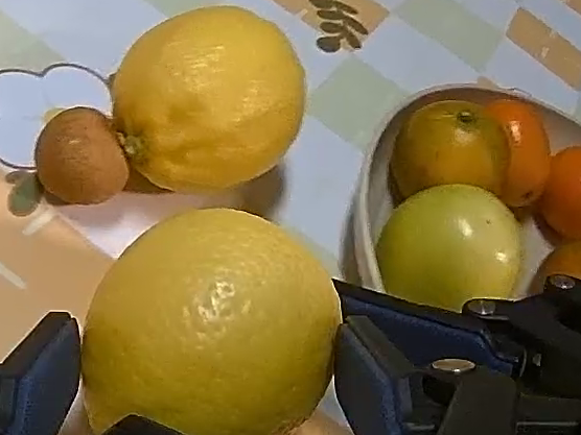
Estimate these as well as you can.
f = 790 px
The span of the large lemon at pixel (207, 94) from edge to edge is 0.06m.
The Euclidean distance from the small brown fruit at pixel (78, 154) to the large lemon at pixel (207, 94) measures 0.04m.
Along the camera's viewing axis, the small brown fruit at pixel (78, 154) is 0.22m out.
